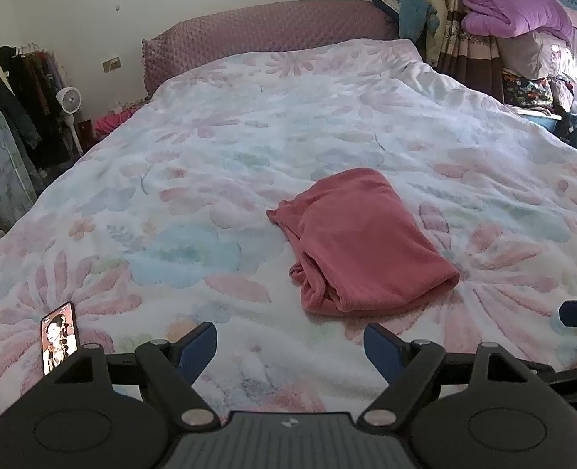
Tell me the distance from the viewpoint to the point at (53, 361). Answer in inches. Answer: Roughly 11.8 inches.
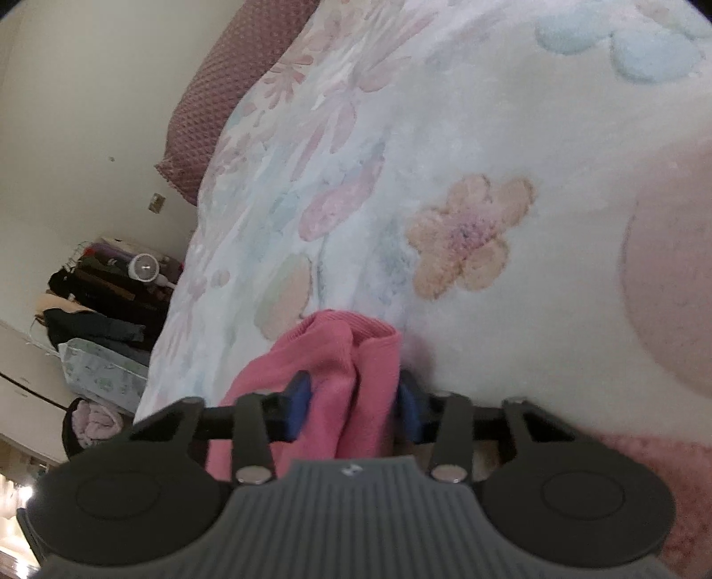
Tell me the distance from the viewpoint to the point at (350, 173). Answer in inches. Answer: Roughly 11.0 inches.
